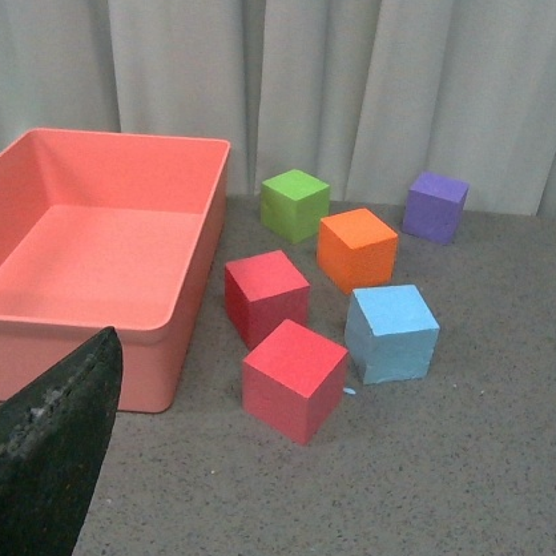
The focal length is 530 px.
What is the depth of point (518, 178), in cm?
69.9
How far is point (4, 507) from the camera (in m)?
0.066
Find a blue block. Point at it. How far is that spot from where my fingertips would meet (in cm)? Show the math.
Where the fingertips would meet: at (336, 363), depth ≈ 10.2 cm
Blue block: at (393, 329), depth ≈ 43.2 cm
Ahead = object depth - fingertip depth = 43.2 - 10.2 = 33.0 cm
Right of the fingertips ≈ 7.5 cm
Down from the fingertips ≈ 4.2 cm
Straight-line distance = √(ahead² + right² + down²) = √(33.0² + 7.5² + 4.2²) = 34.1 cm
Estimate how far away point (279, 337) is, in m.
0.421
